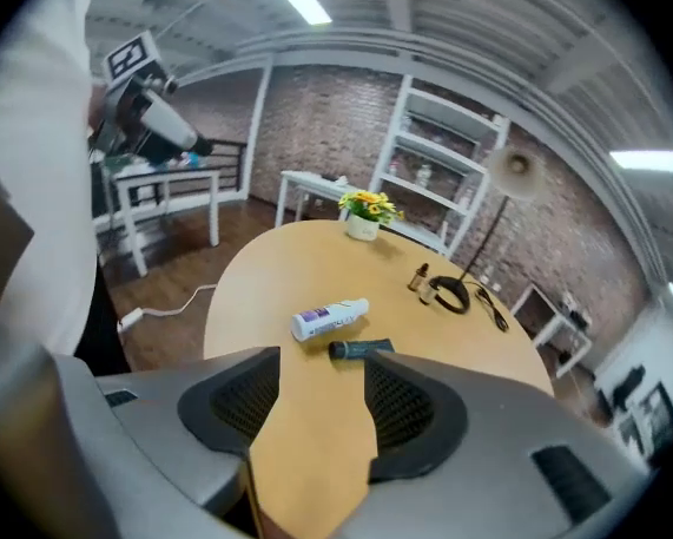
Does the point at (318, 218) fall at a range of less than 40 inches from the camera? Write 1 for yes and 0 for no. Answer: 0
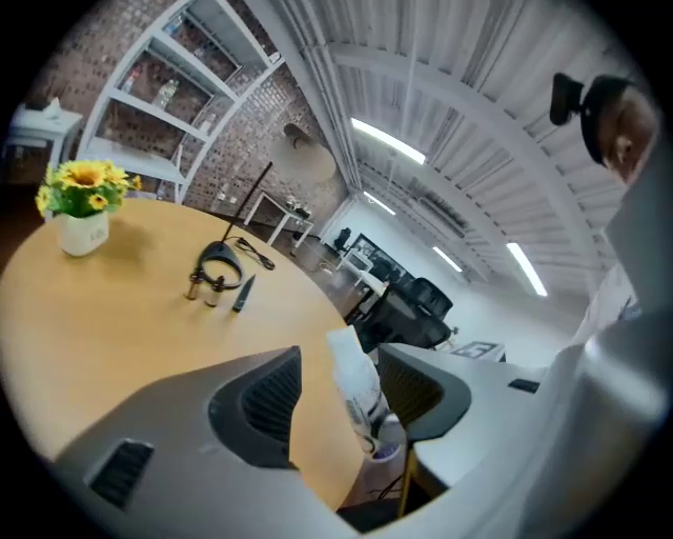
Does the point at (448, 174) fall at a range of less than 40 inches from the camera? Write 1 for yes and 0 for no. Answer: 0
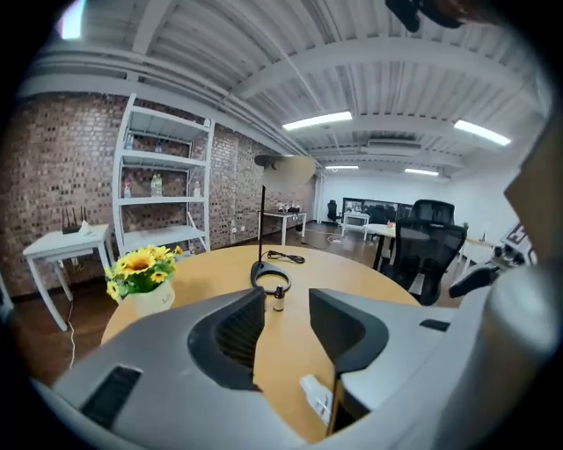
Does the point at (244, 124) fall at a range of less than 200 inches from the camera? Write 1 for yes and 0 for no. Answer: 1
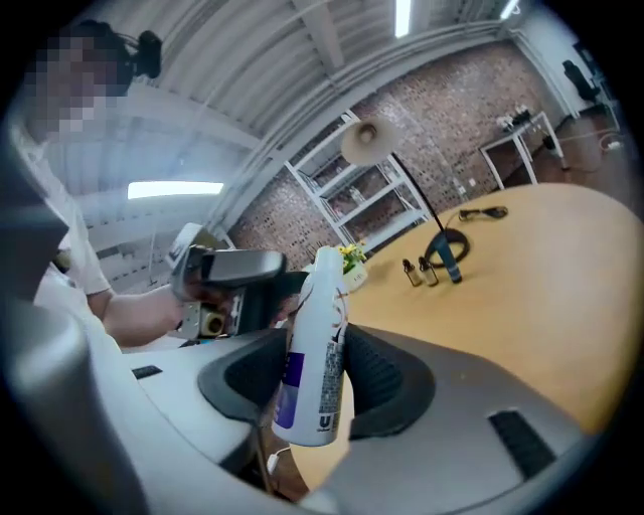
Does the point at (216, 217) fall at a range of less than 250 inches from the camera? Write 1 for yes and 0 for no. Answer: 1
